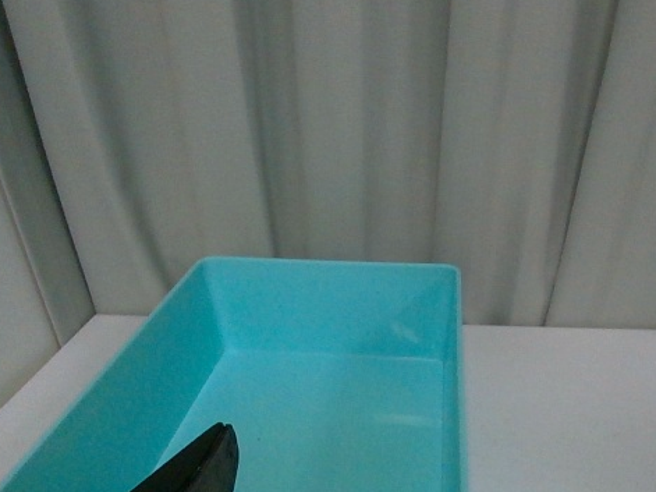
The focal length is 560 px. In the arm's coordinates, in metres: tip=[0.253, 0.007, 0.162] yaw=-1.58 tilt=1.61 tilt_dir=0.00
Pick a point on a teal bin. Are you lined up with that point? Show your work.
Teal bin: pixel (110, 428)
Going straight down, the gripper lands: below the picture
Offset right in the picture ~ -0.200 m
Offset up in the picture ~ 0.210 m
Picture right, in the arm's axes = (cos(yaw), sin(yaw)) = (cos(-1.58), sin(-1.58)) = (-0.009, -1.000)
Picture up, in the arm's axes = (-sin(yaw), cos(yaw)) = (1.000, -0.009)
Move = offset right * picture right + offset up * picture up = -0.200 * (-0.009, -1.000) + 0.210 * (1.000, -0.009) = (0.212, 0.198) m
Target = tip + move = (0.253, 0.007) + (0.212, 0.198) = (0.465, 0.205) m
Distance to move = sqrt(0.212**2 + 0.198**2) = 0.290 m
Lined up (within 0.02 m)? 0.290 >= 0.02, so no
